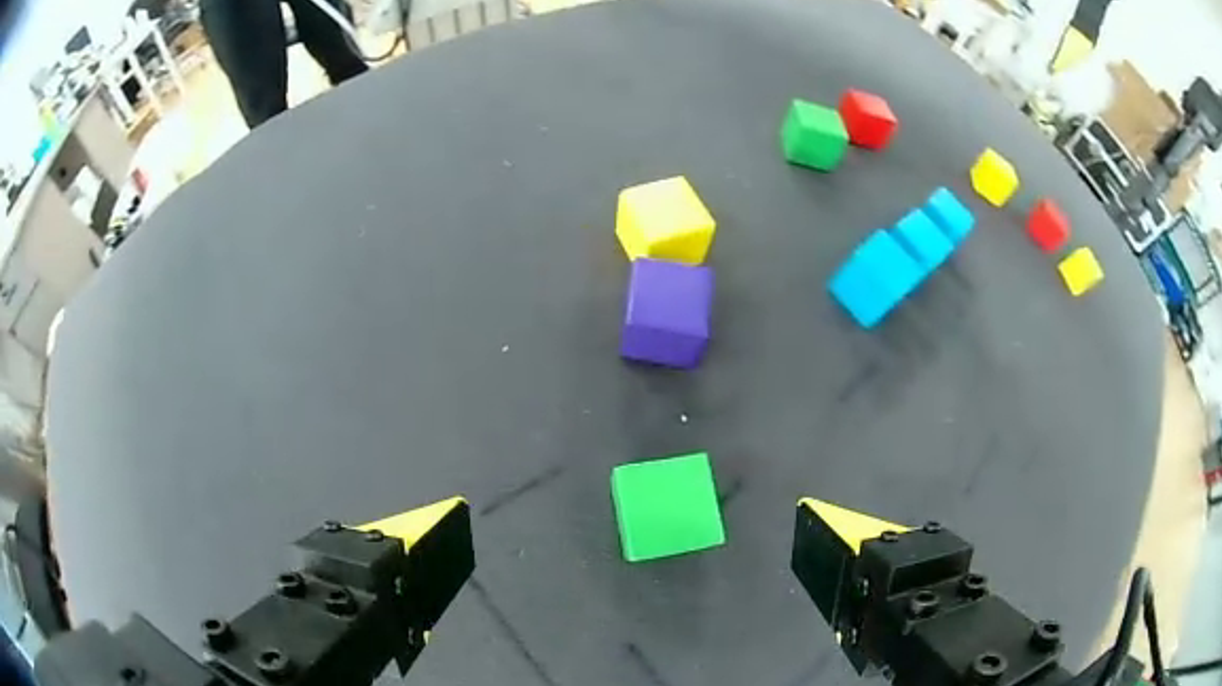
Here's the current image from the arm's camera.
The real-world width of the green cube near (666, 500) is close to 3.1 cm.
The true width of the purple cube near (666, 331) is 2.8 cm.
Of the yellow cube near (666, 221) and the green cube near (666, 500), the one farther from the camera is the yellow cube.
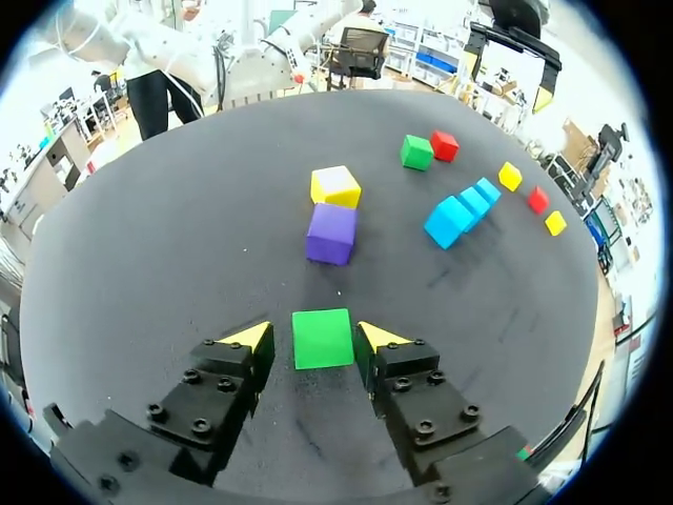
Of the green cube near (323, 337) and the yellow cube near (334, 186), the one farther from the camera is the yellow cube.
